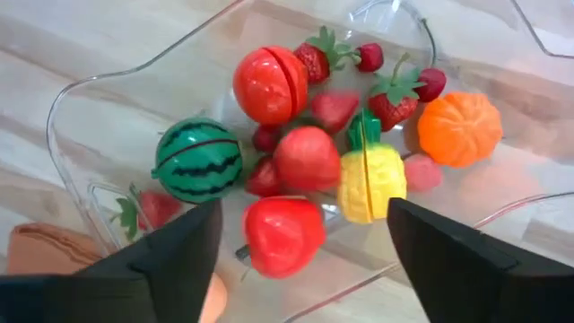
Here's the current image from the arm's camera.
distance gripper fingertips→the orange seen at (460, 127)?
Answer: The orange seen at (460, 127) sits 13.6 centimeters from the gripper's fingertips.
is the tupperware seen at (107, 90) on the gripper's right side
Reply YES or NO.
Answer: NO
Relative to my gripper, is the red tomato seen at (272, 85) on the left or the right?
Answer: Compared with the jaws, the red tomato seen at (272, 85) is off to the left.
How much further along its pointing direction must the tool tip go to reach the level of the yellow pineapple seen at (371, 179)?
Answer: Counting only the direction the gripper points, the yellow pineapple seen at (371, 179) is ahead of the jaw tips by 7.8 centimeters.
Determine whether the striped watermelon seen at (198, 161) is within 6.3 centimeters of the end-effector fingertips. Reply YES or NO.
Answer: NO
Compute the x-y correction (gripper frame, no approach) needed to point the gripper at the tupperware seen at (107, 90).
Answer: The alignment correction needed for the tupperware seen at (107, 90) in the gripper's frame is 17.3 centimeters to the left and 2.3 centimeters up.
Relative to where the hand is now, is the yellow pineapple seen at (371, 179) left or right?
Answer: In this image, the yellow pineapple seen at (371, 179) sits on the gripper's right.
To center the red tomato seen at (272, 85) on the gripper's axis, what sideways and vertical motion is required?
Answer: In the gripper's frame, pointing the fingers straight at the red tomato seen at (272, 85) calls for a shift of 2.0 centimeters to the left and 3.4 centimeters up.
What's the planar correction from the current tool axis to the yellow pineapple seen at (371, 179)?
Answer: To center the yellow pineapple seen at (371, 179) on the tool axis, the gripper moves 4.5 centimeters to the right and 2.3 centimeters down.
